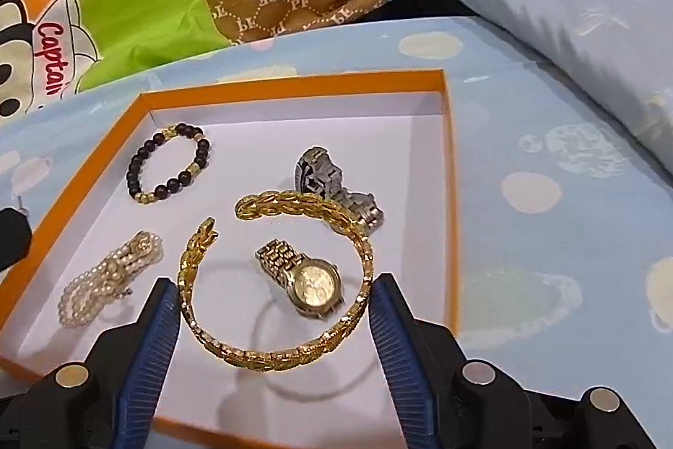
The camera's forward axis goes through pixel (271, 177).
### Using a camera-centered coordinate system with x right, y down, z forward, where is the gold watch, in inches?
[0.6, 1.7, 7.1]

